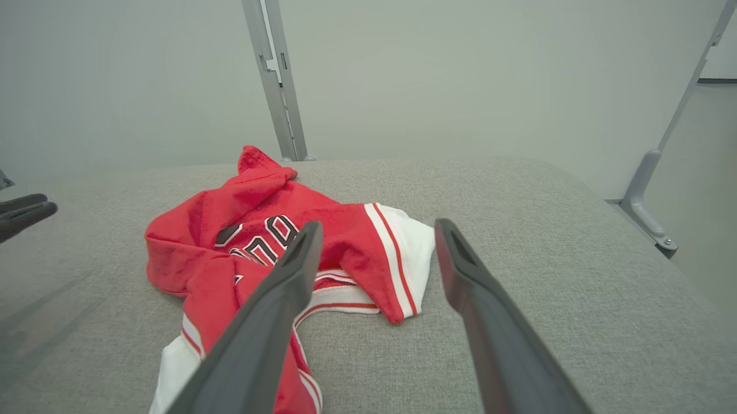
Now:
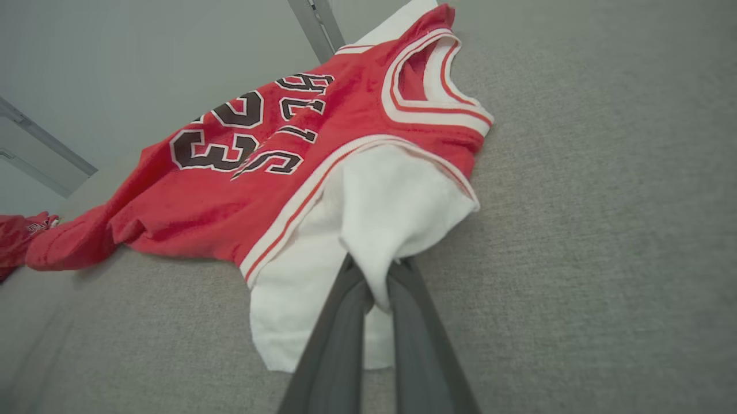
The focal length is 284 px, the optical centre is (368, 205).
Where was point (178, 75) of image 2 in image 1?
[142, 115]
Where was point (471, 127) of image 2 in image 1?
hidden
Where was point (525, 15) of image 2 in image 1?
[422, 169]
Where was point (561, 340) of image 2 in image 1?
[380, 368]
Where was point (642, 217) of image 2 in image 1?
[436, 307]
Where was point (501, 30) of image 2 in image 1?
[405, 174]
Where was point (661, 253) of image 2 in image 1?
[439, 328]
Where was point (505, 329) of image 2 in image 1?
[353, 361]
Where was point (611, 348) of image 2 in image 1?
[403, 375]
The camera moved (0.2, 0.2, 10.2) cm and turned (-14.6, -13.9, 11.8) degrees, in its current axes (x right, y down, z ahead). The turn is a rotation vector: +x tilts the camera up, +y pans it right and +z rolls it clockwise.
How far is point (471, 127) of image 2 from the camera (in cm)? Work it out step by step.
Same point in image 1: hidden, so can't triangulate
Depth ≈ 16.9 cm
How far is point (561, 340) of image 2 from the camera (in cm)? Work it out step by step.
Same point in image 1: (380, 368)
Lens distortion: small
Without the rotation = (380, 368) rotated by (14.6, 13.9, -11.8) degrees = (471, 276)
Shift in x = 471 − 561 = -90 px
Pixels from centre = 471 − 368 = 103 px
Depth = (focal length × move right − pixels from centre × move ahead) / shift = (284 × 0.2 − 103 × 10.2) / (-90) = (56.8 − 1050.6) / (-90) = -993.8 / (-90) = 11.0 cm
